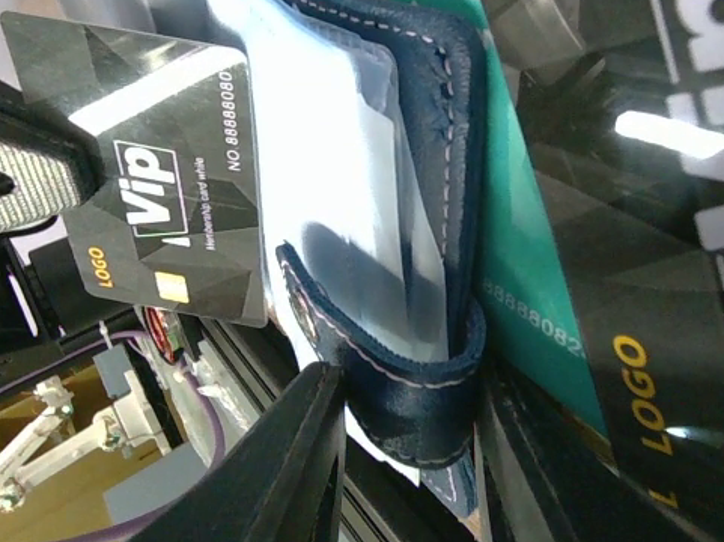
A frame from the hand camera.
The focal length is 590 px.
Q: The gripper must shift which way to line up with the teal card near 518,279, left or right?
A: Right.
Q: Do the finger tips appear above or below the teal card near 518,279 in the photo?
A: Below.
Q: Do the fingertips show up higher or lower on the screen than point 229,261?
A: Lower.
